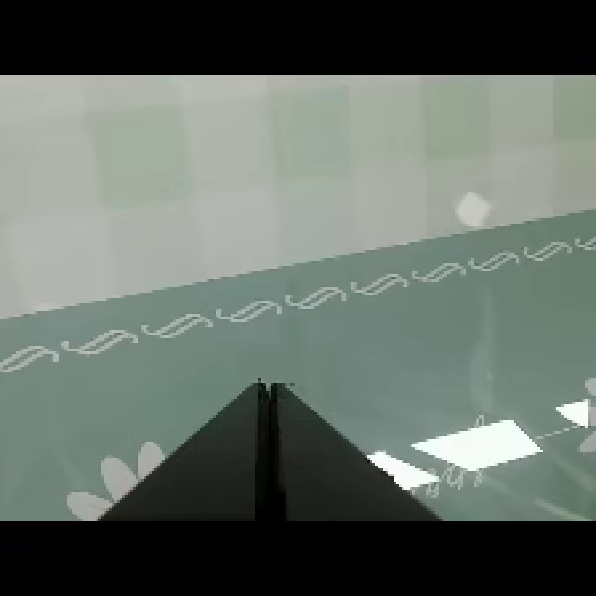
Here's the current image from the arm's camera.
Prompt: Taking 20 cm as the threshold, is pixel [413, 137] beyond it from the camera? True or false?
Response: true

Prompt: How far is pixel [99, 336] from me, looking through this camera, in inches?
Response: About 11.1 in.

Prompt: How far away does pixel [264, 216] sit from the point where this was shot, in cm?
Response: It's 29.6 cm away.

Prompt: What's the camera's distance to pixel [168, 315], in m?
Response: Around 0.291 m.

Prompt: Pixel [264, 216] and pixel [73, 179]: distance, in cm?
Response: Somewhere around 8.5 cm.

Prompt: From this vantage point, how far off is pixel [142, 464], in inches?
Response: Approximately 11.9 in.

